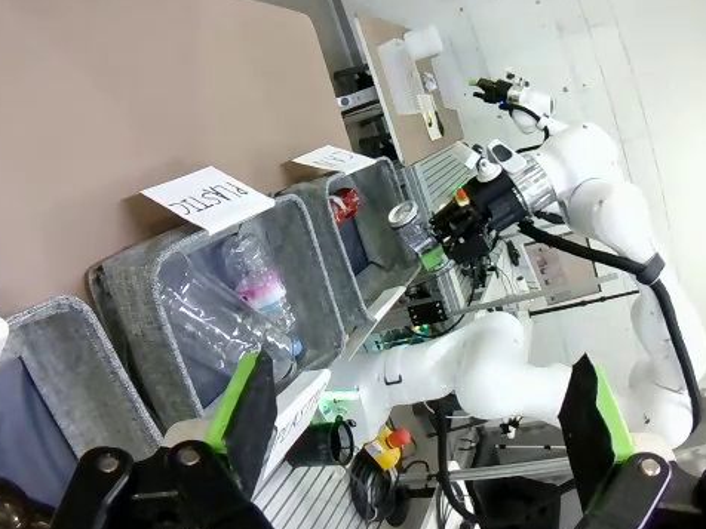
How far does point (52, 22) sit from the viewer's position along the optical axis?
0.474 meters

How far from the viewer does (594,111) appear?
2863 mm

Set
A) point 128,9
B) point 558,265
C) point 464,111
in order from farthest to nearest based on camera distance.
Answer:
point 464,111
point 558,265
point 128,9

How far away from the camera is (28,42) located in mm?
446

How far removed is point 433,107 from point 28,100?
2103 mm

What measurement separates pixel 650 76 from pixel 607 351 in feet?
5.828

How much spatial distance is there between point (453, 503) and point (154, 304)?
3.321 feet

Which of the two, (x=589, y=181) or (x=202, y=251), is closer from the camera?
(x=202, y=251)

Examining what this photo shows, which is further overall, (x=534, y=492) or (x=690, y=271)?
(x=690, y=271)

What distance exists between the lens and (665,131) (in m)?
2.750

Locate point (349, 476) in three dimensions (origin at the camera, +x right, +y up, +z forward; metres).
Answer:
(-0.011, -0.451, 1.085)

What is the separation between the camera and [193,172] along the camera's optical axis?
651 millimetres

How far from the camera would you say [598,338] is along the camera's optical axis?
3.225 metres

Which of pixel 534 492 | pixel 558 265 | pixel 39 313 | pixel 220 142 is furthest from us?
pixel 558 265

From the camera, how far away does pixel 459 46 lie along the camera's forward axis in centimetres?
299.2

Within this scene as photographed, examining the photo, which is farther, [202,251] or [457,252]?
[457,252]

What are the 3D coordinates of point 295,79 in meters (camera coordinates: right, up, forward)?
(-0.106, 0.335, 0.934)

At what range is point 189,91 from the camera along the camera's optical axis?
2.194ft

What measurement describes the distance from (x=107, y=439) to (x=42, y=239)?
191 millimetres

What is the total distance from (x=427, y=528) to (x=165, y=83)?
1059 millimetres

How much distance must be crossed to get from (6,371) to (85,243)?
156mm

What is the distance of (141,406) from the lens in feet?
1.276

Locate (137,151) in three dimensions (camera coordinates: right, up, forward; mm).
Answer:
(-246, 125, 570)
